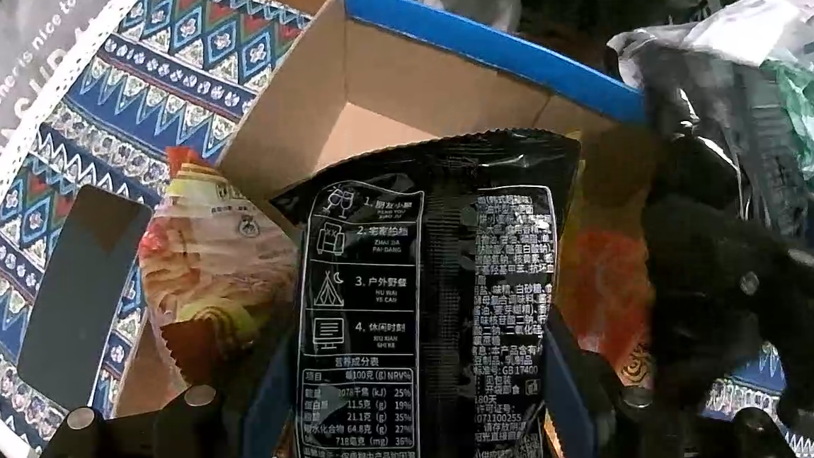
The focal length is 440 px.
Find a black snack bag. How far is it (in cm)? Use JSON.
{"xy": [425, 323], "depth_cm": 10.1}
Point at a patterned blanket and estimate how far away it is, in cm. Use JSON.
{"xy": [134, 89], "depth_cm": 29.1}
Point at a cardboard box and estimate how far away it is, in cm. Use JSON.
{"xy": [305, 116], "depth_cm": 23.8}
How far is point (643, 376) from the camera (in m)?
0.145
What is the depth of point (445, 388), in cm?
9.7
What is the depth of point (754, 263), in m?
0.083
